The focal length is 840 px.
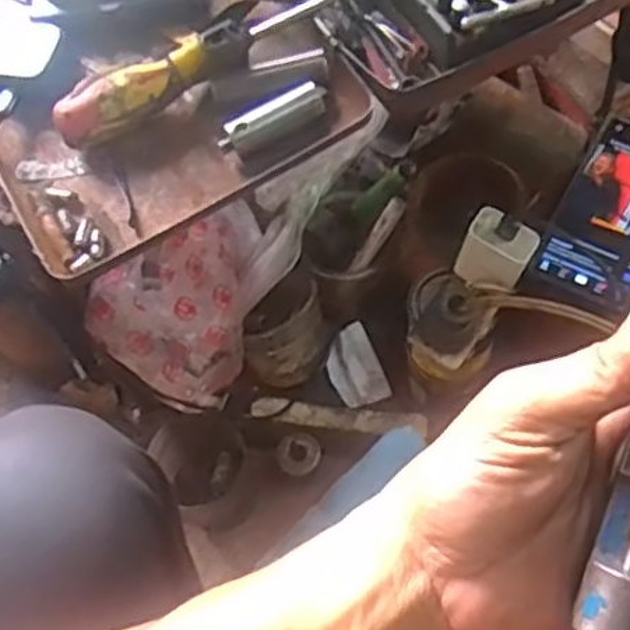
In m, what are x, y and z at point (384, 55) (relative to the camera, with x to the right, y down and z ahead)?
(0.041, -0.152, 0.495)

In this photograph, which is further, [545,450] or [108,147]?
[108,147]

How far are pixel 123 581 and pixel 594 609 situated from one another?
0.187 meters

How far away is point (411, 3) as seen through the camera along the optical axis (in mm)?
486

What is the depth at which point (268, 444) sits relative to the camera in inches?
28.37

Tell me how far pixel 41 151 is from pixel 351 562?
34.2cm

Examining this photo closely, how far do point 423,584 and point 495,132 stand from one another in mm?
584

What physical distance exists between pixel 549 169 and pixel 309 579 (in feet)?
1.966

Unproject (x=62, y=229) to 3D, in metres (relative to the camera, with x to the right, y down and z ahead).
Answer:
(-0.139, -0.047, 0.478)

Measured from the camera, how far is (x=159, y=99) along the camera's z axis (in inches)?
19.34

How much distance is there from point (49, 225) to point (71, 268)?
1.37 inches

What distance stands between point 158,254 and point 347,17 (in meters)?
0.282

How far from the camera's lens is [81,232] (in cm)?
47.5

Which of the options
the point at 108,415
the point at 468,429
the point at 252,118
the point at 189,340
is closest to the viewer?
the point at 468,429

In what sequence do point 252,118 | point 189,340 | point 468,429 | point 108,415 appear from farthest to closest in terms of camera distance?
1. point 108,415
2. point 189,340
3. point 252,118
4. point 468,429

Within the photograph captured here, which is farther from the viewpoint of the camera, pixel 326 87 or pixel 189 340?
pixel 189 340

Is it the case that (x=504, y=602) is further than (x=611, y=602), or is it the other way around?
(x=504, y=602)

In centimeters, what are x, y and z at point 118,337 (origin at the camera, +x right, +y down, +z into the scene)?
(-14.2, 1.6, 62.3)

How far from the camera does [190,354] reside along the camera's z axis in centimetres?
69.3

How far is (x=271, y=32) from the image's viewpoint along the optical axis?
19.97 inches

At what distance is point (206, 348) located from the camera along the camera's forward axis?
70.7 centimetres

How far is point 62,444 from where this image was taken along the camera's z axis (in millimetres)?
359

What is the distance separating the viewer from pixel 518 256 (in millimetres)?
577
